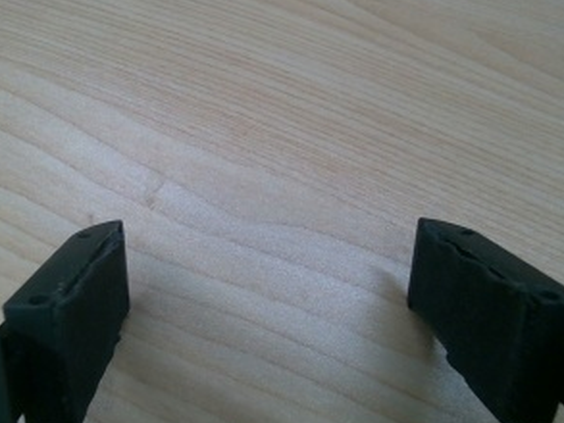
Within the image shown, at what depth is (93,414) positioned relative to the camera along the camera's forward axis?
0.091 m

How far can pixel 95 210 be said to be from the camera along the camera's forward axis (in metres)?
0.116

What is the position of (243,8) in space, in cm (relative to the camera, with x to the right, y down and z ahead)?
(-1.6, -8.1, 16.7)

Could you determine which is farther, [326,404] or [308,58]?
[308,58]

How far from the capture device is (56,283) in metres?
0.061

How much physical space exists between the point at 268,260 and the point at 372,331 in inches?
1.26

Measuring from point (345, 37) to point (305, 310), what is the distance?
108 mm

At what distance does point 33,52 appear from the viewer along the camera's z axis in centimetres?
14.4

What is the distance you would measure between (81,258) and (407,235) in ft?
0.291

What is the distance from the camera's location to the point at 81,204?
4.58 inches

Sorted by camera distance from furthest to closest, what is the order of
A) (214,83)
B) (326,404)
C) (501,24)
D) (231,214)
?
(501,24) > (214,83) > (231,214) > (326,404)

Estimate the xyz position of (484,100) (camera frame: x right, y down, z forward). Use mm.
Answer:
(69, -38, 154)

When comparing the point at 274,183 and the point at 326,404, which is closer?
the point at 326,404

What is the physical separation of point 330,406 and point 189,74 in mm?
115

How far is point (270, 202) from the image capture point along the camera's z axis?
124 mm

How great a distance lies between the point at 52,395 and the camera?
0.190 ft

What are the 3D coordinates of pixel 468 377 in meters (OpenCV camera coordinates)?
(0.033, 0.030, 0.079)

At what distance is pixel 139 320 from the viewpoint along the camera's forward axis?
10.2 cm

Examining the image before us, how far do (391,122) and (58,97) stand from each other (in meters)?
0.113

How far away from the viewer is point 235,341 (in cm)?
10.3

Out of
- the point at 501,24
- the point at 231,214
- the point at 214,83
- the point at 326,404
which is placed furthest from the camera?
the point at 501,24

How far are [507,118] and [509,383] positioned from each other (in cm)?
10.7

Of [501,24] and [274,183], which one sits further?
[501,24]
